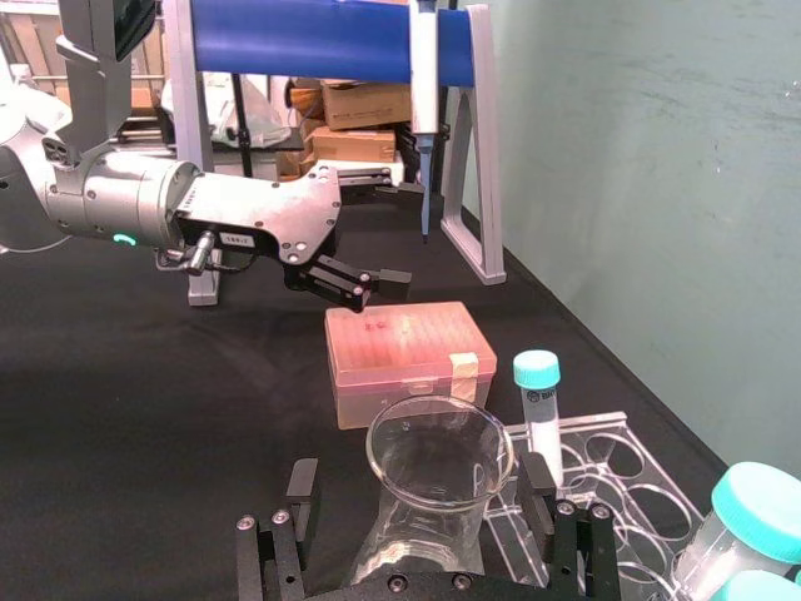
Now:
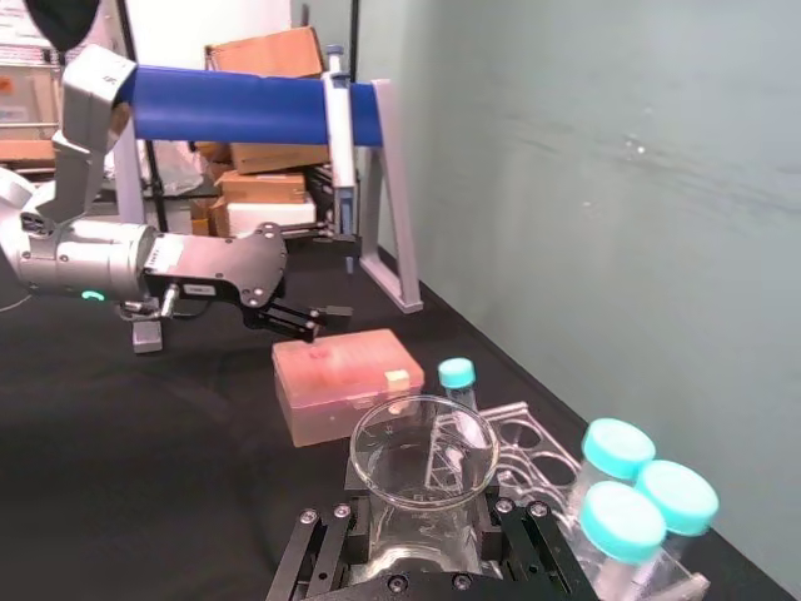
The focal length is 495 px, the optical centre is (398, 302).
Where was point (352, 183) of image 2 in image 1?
[434, 130]
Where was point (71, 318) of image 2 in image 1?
[134, 266]
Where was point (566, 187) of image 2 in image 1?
[693, 149]
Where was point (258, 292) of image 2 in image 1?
[300, 247]
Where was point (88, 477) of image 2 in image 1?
[117, 436]
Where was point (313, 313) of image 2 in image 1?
[363, 277]
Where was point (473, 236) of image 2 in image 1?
[573, 204]
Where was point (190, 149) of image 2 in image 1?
[286, 104]
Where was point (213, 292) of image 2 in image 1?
[251, 243]
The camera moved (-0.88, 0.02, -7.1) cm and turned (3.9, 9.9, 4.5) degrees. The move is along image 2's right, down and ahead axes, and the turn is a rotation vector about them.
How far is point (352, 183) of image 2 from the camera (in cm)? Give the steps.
Same point in image 1: (434, 130)
Lens distortion: small
Corrected for the turn = (434, 130) rotated by (-3.9, -9.9, -4.5) degrees = (336, 167)
Parallax in x = 336 - 352 = -16 px
Pixels from centre = 336 - 398 = -62 px
Depth = (focal length * move right - pixels from centre * move ahead) / parallax = (495 * (-0.88) - (-62) * (-7.1)) / (-16) = (-435.6 - 440.2) / (-16) = -875.8 / (-16) = 54.7 cm
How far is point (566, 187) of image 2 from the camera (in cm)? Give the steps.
Same point in image 1: (693, 149)
Lens distortion: small
Corrected for the turn = (693, 149) rotated by (-3.9, -9.9, -4.5) degrees = (573, 178)
Parallax in y = 178 - 187 = -9 px, too small to triangulate
Estimated depth ~ 93.7 cm
